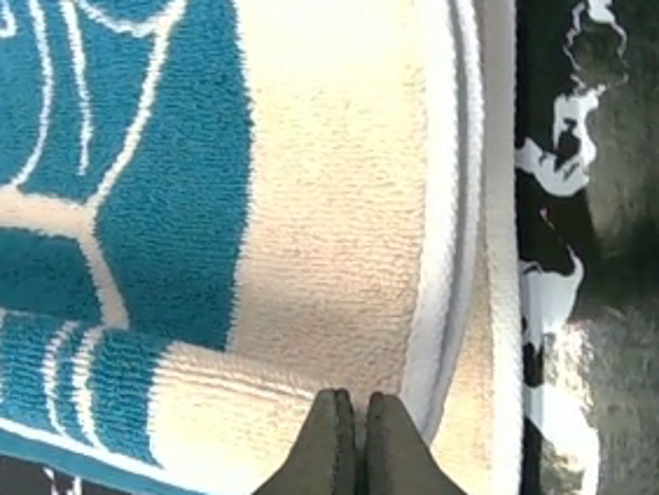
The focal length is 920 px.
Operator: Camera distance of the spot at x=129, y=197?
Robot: The distance between the lens and the spot at x=129, y=197 is 22.3 cm.
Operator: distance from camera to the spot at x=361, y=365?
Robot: In camera coordinates, the spot at x=361, y=365 has a depth of 17.8 cm.
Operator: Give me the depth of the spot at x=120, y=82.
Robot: Along the camera's viewing axis, the spot at x=120, y=82 is 21.9 cm out.
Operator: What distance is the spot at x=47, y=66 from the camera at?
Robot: Looking through the camera, the spot at x=47, y=66 is about 23.4 cm away.
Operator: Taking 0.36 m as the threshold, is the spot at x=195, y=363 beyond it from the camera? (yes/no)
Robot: no
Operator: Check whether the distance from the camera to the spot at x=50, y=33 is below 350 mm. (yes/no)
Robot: yes
